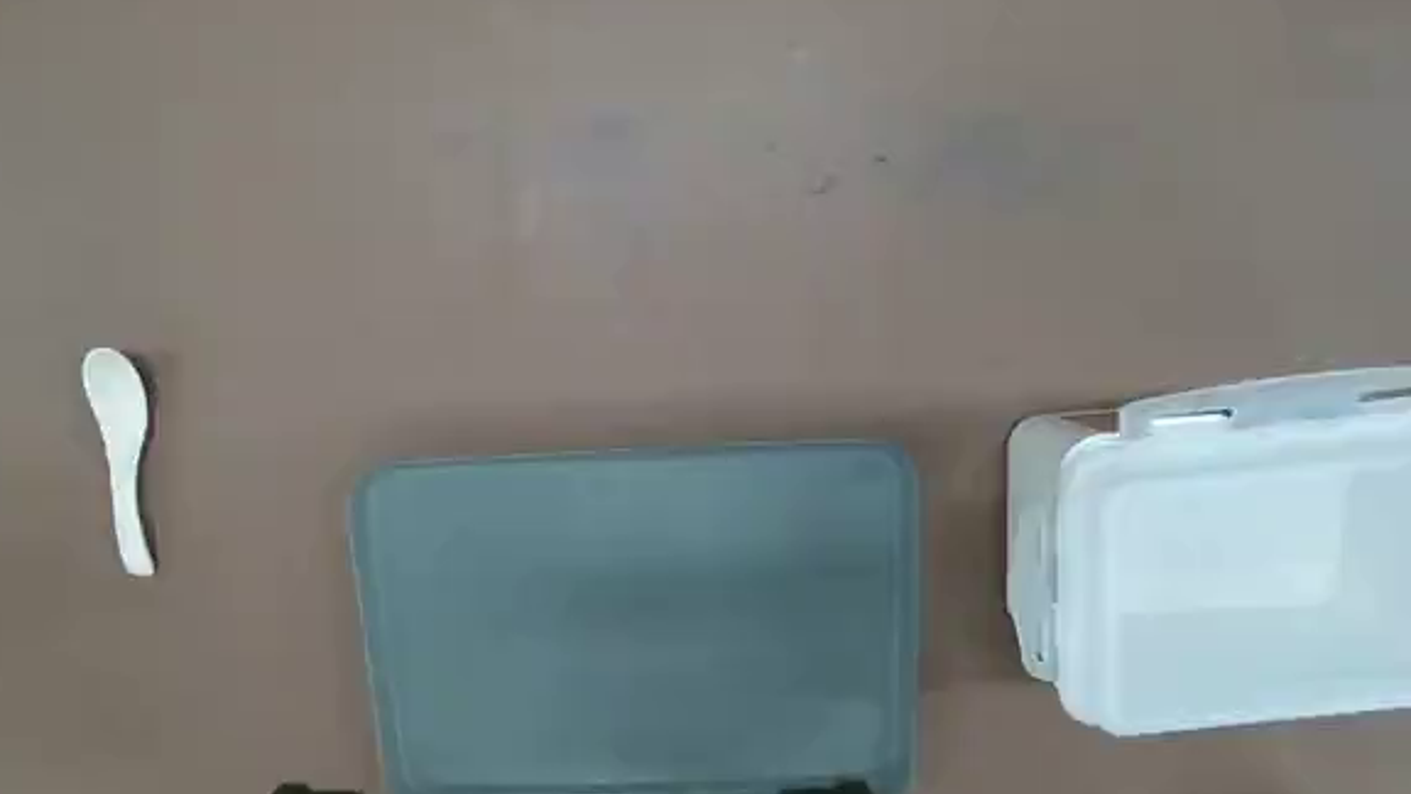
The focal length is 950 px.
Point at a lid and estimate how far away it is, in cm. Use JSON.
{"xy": [633, 631], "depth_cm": 60.4}
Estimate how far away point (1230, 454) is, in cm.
45.2
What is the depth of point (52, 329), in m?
0.577
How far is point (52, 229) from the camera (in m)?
0.563
